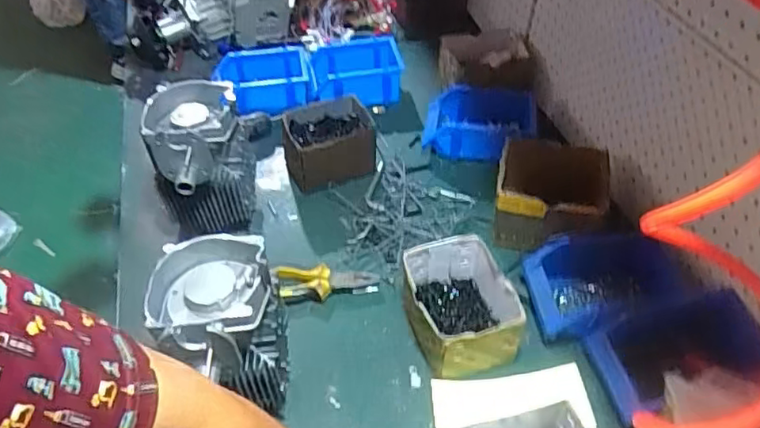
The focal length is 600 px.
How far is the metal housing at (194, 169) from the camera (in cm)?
83.4
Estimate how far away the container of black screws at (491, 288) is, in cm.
75.9
